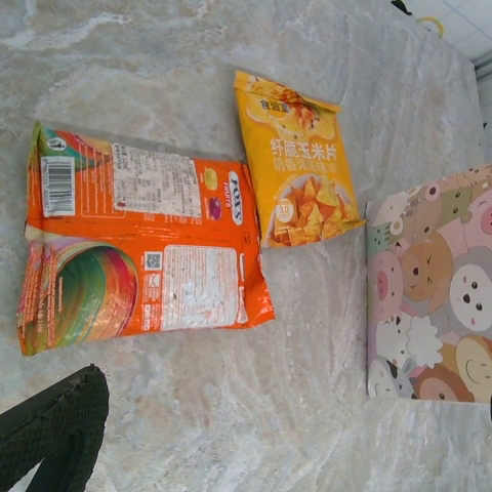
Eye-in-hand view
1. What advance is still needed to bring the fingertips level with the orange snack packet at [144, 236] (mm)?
The orange snack packet at [144, 236] is 160 millimeters ahead.
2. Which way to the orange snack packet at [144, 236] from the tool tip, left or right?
The orange snack packet at [144, 236]? left.
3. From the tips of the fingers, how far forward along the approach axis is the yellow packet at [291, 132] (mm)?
304 millimeters more.
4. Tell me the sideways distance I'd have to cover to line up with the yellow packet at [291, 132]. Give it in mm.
Maybe 5 millimeters to the left.
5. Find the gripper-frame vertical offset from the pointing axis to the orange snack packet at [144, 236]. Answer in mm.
The up/down offset of the orange snack packet at [144, 236] from the tool axis, in the gripper frame, is 38 millimeters down.
